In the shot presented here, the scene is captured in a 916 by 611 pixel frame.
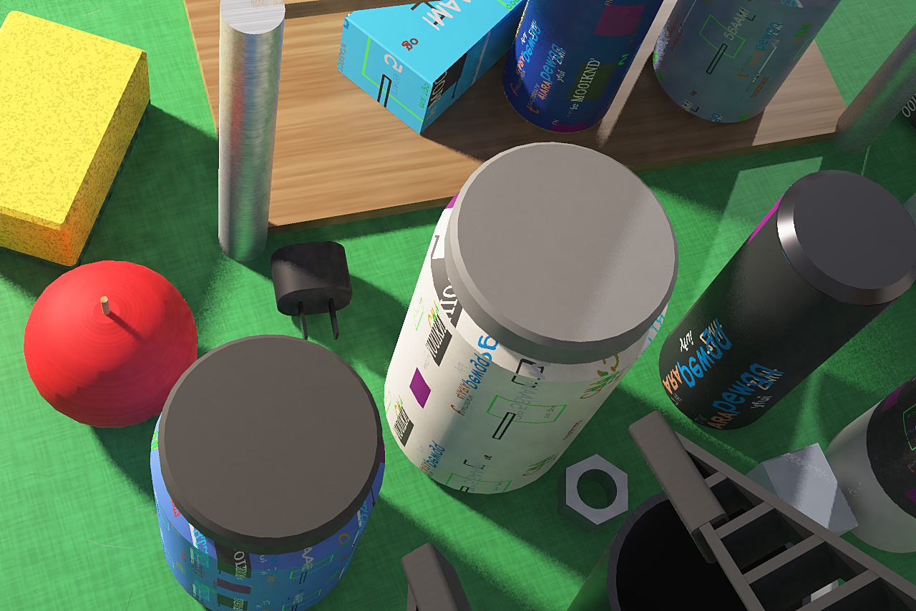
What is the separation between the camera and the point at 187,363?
456 mm

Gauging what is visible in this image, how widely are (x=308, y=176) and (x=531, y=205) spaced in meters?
0.177

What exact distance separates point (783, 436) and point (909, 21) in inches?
10.21

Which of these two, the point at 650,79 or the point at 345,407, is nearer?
the point at 345,407

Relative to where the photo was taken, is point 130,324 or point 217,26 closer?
point 130,324

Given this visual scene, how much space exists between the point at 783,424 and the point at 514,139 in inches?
6.91

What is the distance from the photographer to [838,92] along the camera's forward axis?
610 mm

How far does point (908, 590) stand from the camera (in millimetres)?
176

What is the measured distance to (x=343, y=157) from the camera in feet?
1.781

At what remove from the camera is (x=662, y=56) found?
57.7cm

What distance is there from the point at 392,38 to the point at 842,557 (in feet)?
1.259

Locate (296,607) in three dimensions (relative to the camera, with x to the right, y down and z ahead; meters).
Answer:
(-0.059, 0.110, 0.445)

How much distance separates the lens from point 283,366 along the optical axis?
38.8 centimetres

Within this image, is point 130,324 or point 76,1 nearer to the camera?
point 130,324

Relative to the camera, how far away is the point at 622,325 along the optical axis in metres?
0.371

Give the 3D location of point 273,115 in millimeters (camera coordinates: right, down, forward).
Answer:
(-65, -67, 432)

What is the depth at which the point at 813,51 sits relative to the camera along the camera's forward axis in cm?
61.9
